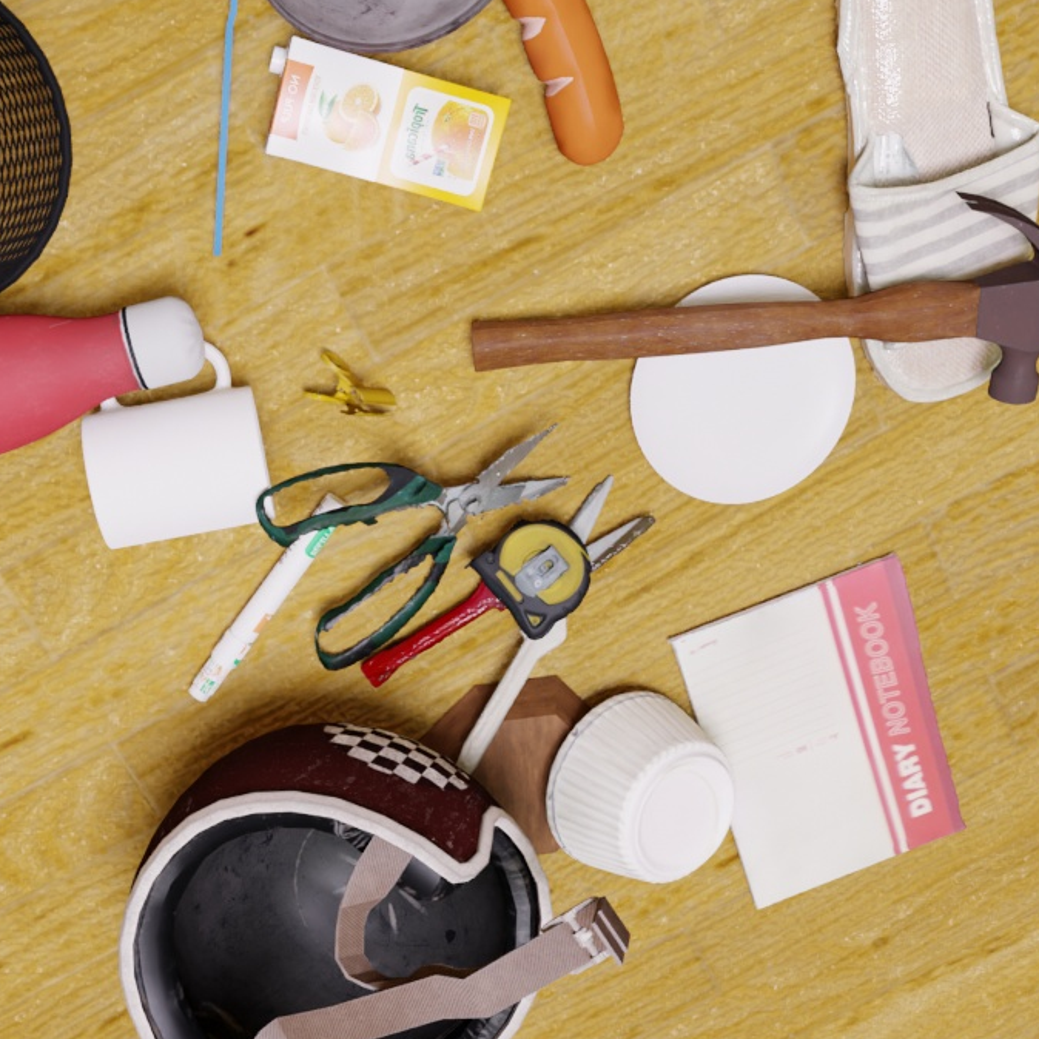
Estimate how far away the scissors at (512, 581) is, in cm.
84.4
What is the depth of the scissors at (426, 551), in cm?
81.4
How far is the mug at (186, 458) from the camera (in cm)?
77.0
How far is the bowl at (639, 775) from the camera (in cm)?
85.4
